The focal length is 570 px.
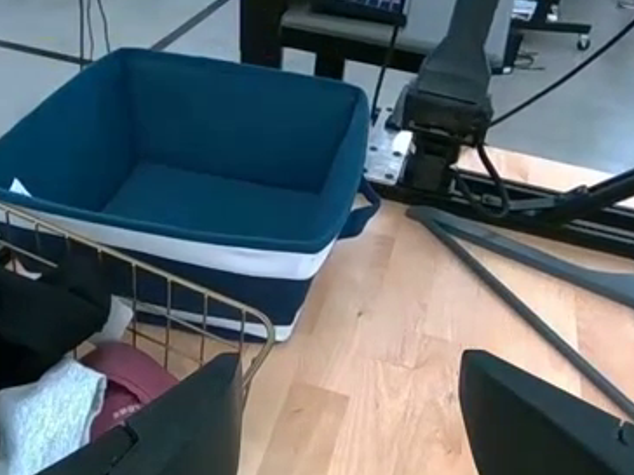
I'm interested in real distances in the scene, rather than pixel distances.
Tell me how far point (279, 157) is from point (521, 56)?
3311 millimetres

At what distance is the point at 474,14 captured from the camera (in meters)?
0.576

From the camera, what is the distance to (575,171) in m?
0.758

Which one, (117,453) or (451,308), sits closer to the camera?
(117,453)

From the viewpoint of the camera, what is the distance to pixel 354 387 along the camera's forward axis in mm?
463

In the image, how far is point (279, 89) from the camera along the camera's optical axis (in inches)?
23.81

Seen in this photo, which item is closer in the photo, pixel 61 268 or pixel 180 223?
pixel 61 268

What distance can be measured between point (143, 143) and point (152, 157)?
0.73 inches

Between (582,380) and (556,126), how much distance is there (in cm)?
258.9

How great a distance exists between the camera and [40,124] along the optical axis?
1.639 feet

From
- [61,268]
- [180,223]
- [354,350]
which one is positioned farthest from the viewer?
[180,223]

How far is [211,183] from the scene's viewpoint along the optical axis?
653 mm

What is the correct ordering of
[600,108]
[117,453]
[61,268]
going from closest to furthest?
[117,453] → [61,268] → [600,108]

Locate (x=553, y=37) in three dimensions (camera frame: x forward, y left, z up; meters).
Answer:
(3.818, -1.542, 1.308)

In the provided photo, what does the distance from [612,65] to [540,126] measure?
3.686ft

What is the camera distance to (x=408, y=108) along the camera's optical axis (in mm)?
609

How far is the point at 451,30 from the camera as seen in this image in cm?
58.4

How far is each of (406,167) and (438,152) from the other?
0.045 meters

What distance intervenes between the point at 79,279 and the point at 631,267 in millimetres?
562

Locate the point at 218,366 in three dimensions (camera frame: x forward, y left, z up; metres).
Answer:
(0.096, 0.017, -0.022)

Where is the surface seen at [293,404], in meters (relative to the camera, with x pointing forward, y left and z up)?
(0.443, 0.019, -0.134)

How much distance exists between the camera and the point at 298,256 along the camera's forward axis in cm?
39.5

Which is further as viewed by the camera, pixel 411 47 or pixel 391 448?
pixel 411 47
